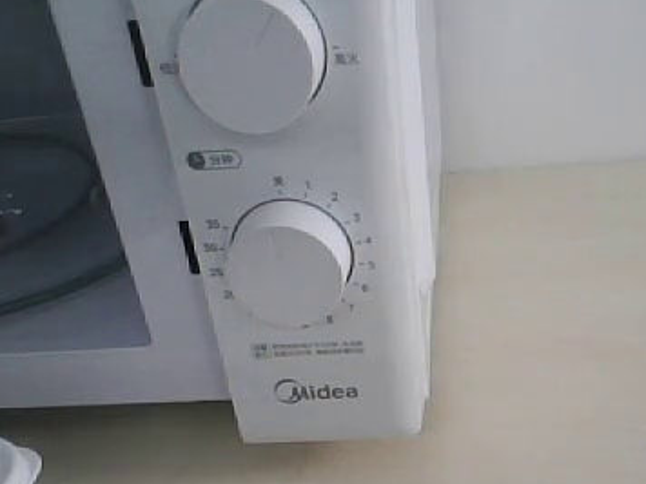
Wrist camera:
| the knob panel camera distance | 32.0 centimeters |
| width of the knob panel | 4.3 centimeters |
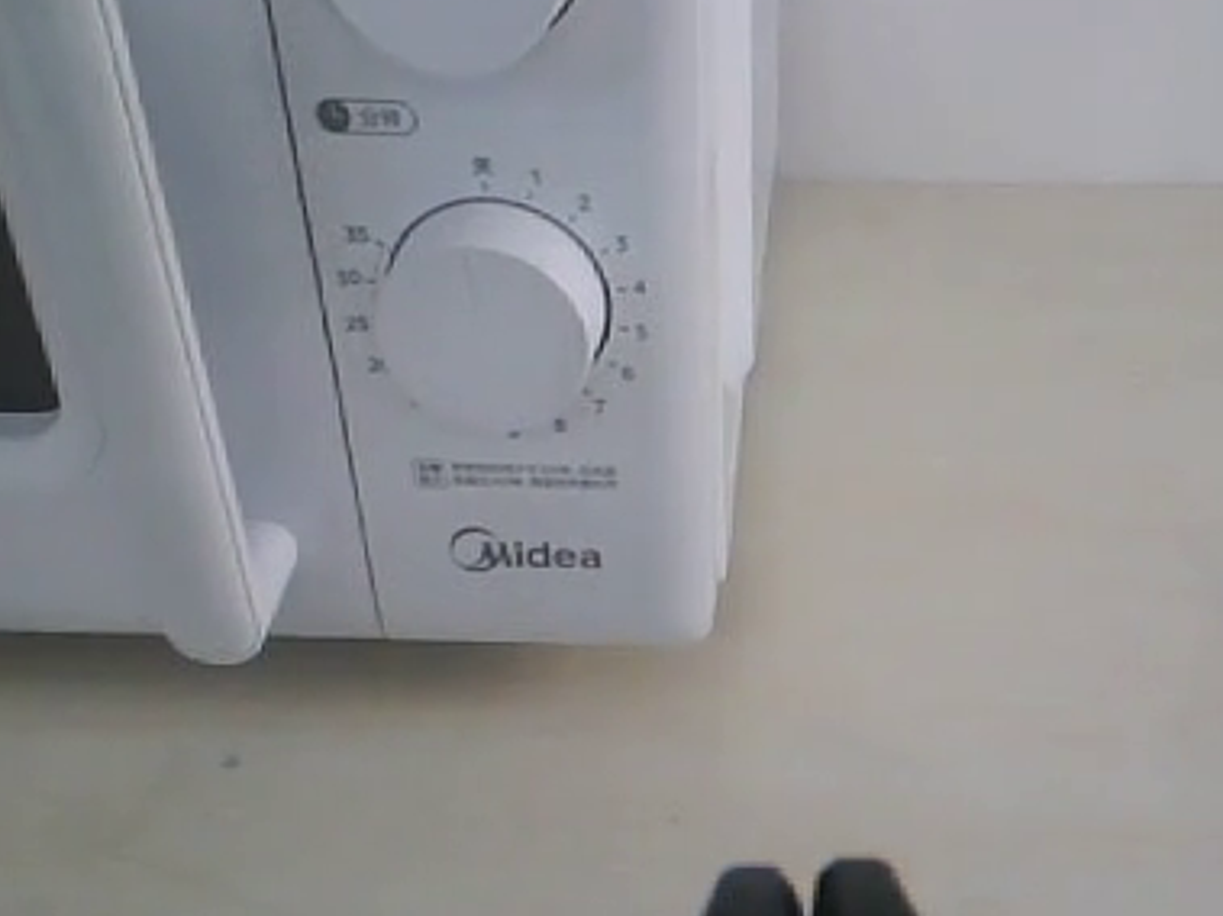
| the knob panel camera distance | 31.0 centimeters |
